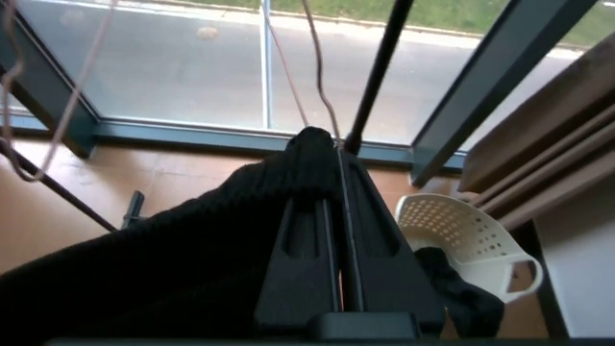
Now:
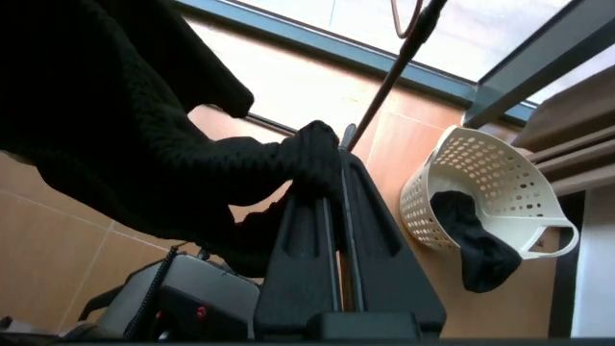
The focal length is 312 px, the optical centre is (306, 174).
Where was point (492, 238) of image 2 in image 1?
[471, 289]
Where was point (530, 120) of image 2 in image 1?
[465, 166]
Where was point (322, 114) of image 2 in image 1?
hidden
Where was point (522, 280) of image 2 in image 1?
[513, 317]
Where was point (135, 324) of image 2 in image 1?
out of view
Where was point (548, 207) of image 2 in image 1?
[507, 245]
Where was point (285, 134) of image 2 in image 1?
hidden
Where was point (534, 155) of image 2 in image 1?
[480, 196]
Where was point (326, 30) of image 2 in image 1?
[268, 131]
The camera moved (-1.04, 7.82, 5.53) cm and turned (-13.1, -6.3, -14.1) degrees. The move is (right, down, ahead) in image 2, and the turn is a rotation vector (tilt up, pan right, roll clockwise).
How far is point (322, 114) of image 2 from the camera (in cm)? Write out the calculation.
Match in image 1: hidden, so can't triangulate
Depth: about 131.7 cm
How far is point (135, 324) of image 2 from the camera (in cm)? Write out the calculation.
Match in image 1: out of view, so can't triangulate
Depth: about 81.9 cm
